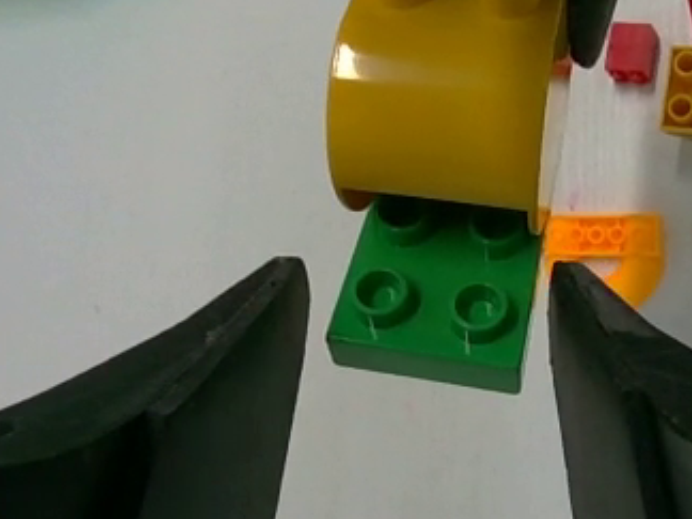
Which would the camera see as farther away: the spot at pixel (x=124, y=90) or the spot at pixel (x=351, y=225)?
spot at pixel (x=124, y=90)
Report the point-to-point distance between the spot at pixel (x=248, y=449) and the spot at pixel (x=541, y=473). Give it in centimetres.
23.5
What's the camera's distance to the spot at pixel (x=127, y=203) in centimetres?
44.5
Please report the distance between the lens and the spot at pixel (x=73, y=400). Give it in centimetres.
9.3
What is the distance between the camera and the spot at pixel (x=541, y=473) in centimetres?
32.4
